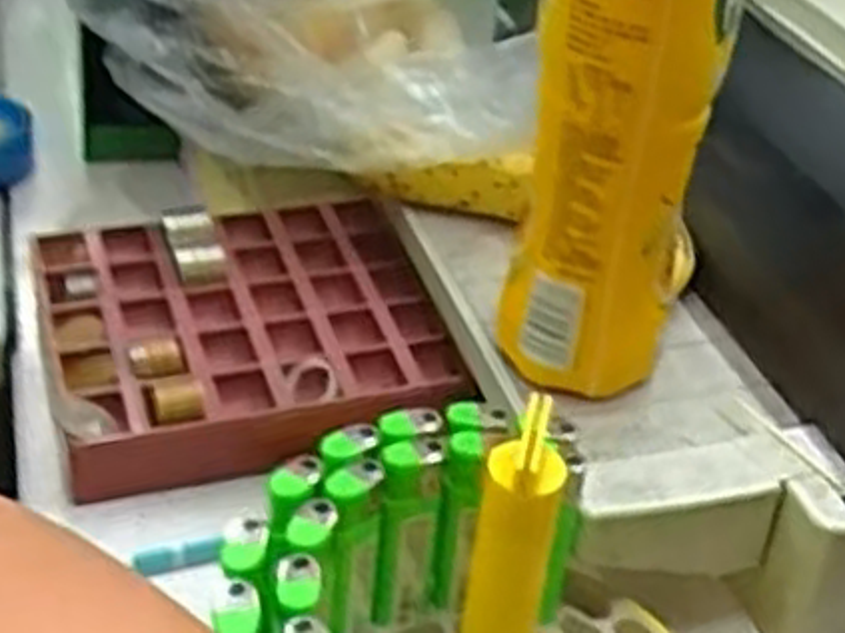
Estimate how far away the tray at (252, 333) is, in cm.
48.9
